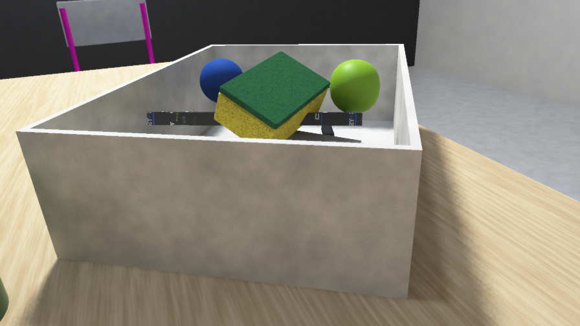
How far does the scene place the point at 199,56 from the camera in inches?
24.44

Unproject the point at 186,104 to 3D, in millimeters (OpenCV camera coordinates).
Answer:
(-145, -82, 586)

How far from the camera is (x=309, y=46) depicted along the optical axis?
0.638 m

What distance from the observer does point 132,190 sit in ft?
1.058

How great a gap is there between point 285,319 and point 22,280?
22.4cm

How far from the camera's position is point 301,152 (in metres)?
0.278

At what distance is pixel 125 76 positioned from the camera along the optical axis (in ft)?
3.411

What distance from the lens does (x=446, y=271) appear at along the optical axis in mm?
336

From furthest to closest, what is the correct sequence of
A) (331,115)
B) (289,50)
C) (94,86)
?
1. (94,86)
2. (289,50)
3. (331,115)

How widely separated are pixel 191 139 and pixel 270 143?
0.057 meters

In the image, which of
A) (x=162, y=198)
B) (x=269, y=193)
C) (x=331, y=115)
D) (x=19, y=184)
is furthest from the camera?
(x=19, y=184)

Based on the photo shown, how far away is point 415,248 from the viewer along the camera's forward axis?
1.199ft

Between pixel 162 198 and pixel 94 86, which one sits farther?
pixel 94 86

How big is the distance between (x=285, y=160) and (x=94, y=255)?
0.200 meters

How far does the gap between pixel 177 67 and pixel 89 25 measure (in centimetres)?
189.8

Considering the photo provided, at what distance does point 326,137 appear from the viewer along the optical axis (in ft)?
1.334

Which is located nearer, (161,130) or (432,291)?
(432,291)

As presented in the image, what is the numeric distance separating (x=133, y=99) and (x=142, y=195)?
17.8cm

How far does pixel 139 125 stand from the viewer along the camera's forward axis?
476mm

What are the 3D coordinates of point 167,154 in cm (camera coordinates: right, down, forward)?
(-8.8, -0.6, 30.2)

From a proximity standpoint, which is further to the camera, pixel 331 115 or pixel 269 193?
pixel 331 115

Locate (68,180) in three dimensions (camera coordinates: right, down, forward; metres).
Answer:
(-0.175, 0.014, 0.332)

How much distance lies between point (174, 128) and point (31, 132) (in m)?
0.242
